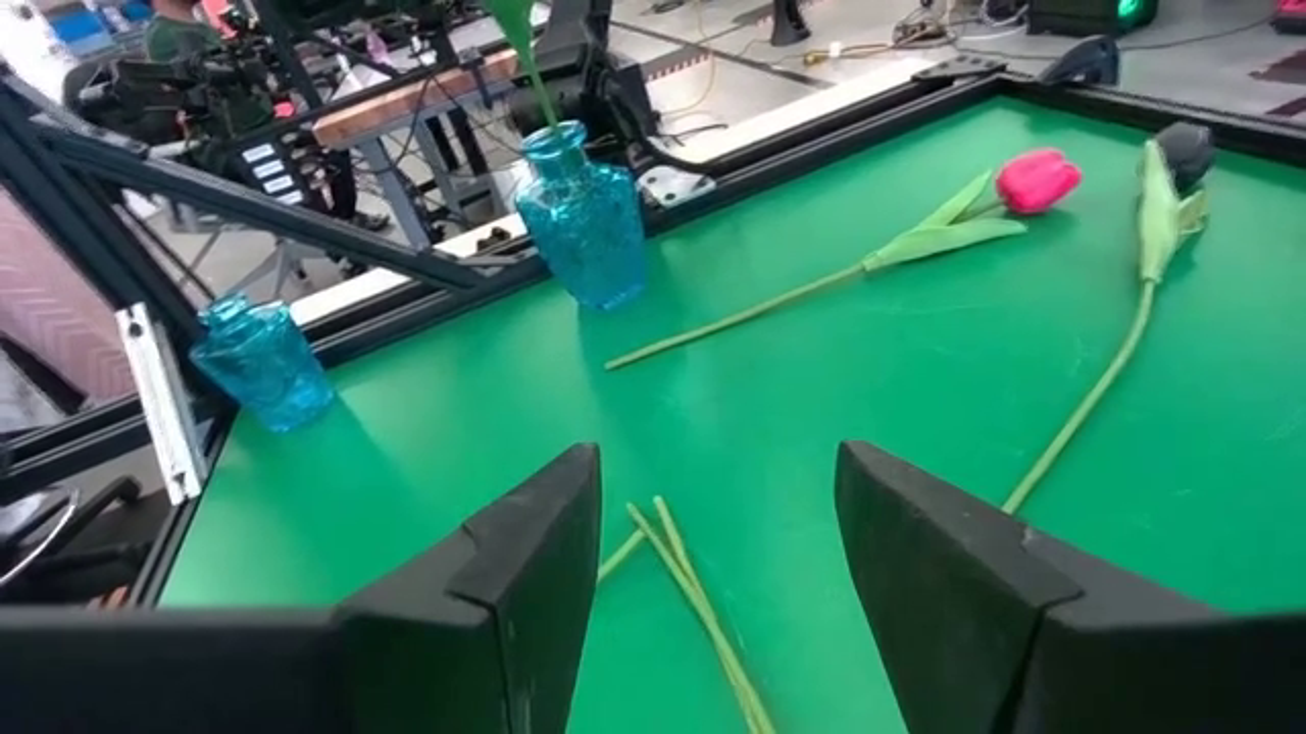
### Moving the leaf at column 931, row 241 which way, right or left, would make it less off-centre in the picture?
left

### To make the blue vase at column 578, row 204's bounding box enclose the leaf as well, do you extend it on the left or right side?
right

